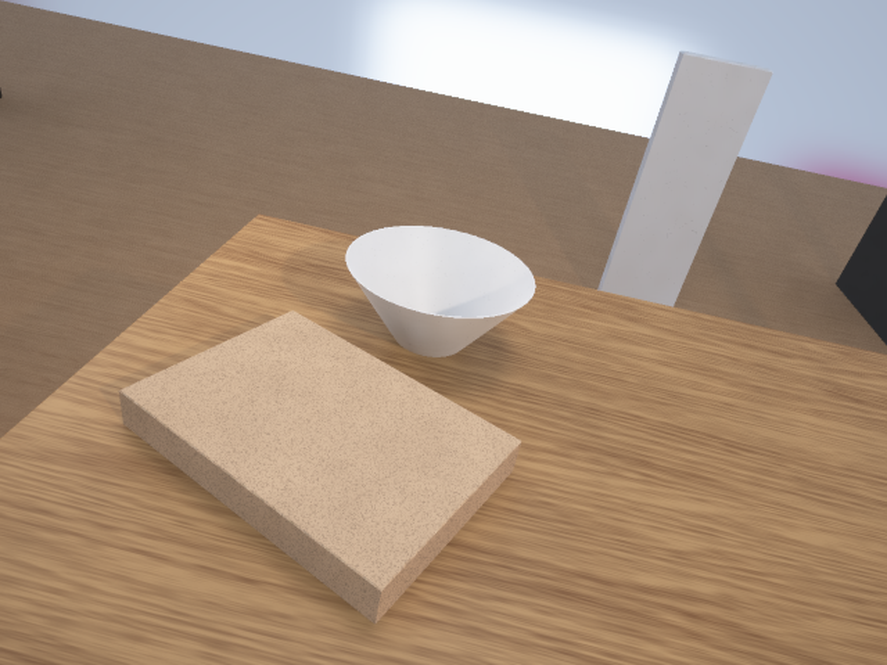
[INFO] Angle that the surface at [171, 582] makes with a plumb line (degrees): 90°
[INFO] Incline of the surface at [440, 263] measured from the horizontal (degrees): 56°
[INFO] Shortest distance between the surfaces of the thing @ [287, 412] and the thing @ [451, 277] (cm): 3.6 cm
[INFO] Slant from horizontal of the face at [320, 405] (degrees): 0°
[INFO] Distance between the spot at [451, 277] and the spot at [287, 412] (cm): 24.4 cm
